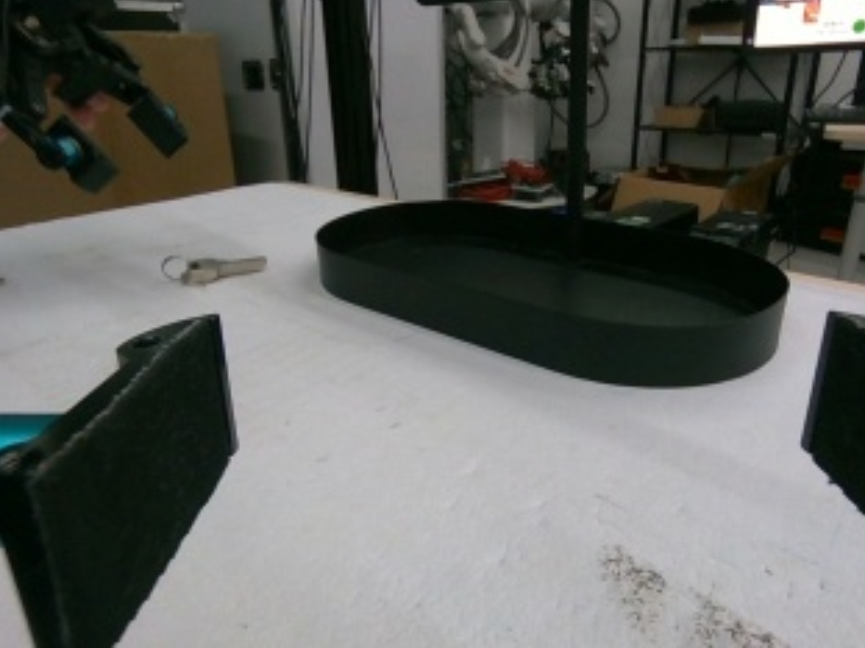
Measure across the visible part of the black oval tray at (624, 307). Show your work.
Actual span ≈ 25.5 cm
Edges: (317, 255), (778, 330)
Span in the image = sqrt((778 - 317)^2 + (330 - 255)^2) = 467 px
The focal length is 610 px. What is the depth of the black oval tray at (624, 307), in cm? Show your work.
Depth = focal length * actual span / span in the image = 610 * 25.5 / 467 = 33.3 cm
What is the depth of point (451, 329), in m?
0.315
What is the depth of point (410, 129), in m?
2.445
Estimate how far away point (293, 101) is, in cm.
176.6
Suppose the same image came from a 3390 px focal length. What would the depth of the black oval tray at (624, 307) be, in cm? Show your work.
Depth = focal length * actual span / span in the image = 3390 * 25.5 / 467 = 185.1 cm
